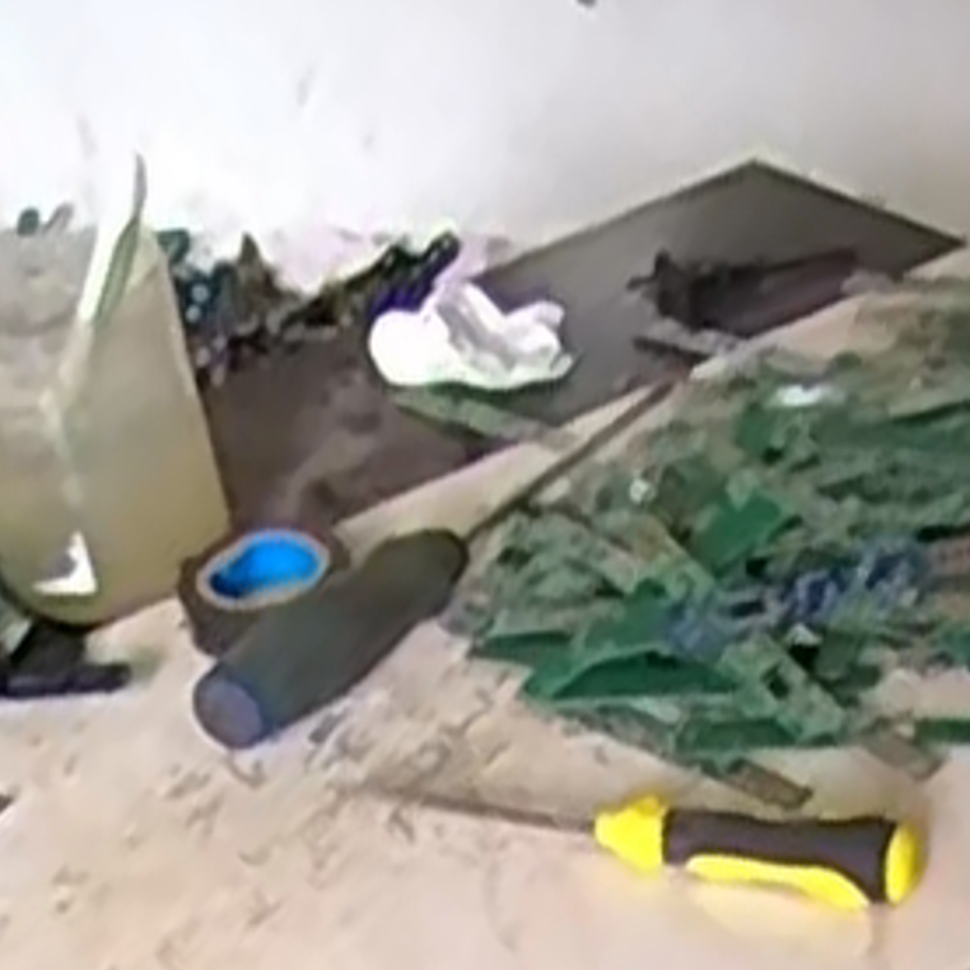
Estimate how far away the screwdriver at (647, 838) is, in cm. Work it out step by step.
Edge pixels: (377, 795), (923, 845)
Physical span across the view ≈ 15.0 cm
Apparent span = √((923 - 377)² + (845 - 795)²) = 548 px
Focal length ≈ 2340 px
Depth = focal length × physical span / apparent span = 2340 × 15.0 / 548 = 64.1 cm
